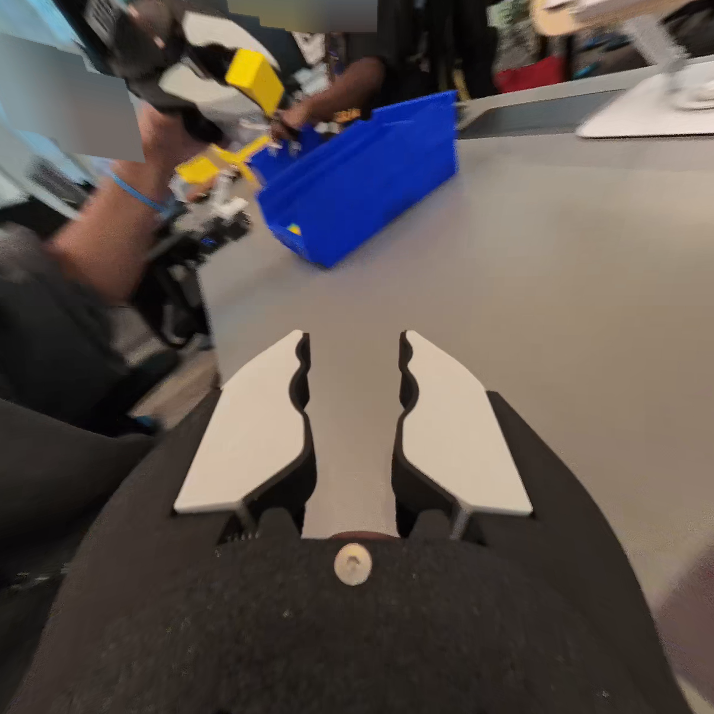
**Taking depth into account, what's the distance between the spot at pixel (x=122, y=522) and the yellow block seen at (x=255, y=81) (millimeters)? No need to be exact. Reply in plain English.**
Just about 331 millimeters.

**Taking depth into account, what's the distance between the spot at pixel (x=245, y=173) and the spot at pixel (x=55, y=184) (millimeters)? No need to be exact. Reply in plain English.**
Just about 840 millimeters.

**Taking depth into account, what's the distance between the spot at pixel (x=96, y=411) and the spot at pixel (x=555, y=42) (millimeters)? No need to be exact. Reply in plain English.**
Just about 4292 millimeters.

**Taking depth into account, what's the distance between the spot at pixel (x=688, y=448) and the spot at pixel (x=661, y=145) (millimeters)? No need to be exact. Reply in plain English.**
Just about 346 millimeters.

**Report the depth value at the yellow block seen at (x=255, y=81). I need it in millimeters. No need to be exact. Reply in plain English.**
Depth: 253 millimeters.

